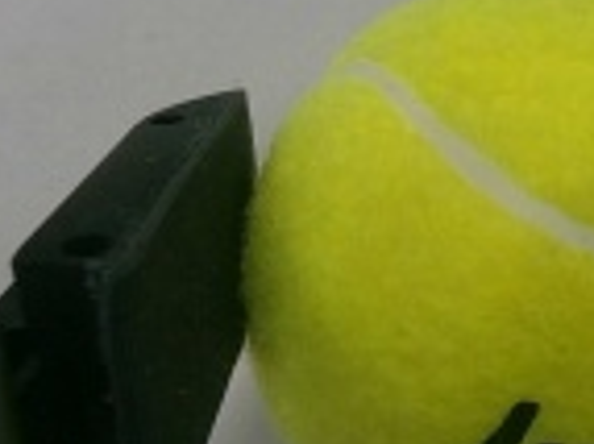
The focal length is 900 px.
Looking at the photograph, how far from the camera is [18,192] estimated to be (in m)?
0.14

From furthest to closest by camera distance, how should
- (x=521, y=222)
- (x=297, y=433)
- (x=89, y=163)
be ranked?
(x=89, y=163) > (x=297, y=433) > (x=521, y=222)

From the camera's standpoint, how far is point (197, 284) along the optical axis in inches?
3.47

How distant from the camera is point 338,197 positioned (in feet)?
0.24

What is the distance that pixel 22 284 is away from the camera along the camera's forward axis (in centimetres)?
7.7

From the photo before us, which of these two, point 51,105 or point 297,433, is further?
point 51,105

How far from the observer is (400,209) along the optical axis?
67mm

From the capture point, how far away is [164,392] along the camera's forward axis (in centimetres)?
8.2

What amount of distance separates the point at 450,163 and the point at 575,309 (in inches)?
0.55

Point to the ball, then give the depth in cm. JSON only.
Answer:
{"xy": [558, 275], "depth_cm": 6.0}

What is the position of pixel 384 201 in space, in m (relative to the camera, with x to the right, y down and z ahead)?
(0.007, -0.002, 0.068)

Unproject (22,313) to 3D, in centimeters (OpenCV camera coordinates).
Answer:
(-2.1, 0.7, 7.8)

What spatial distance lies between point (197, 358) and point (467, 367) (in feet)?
0.11

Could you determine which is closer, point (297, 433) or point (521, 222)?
point (521, 222)

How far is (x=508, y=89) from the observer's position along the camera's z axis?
0.07 m

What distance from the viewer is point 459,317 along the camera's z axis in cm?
6.3

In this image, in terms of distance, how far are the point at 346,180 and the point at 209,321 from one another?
26 mm
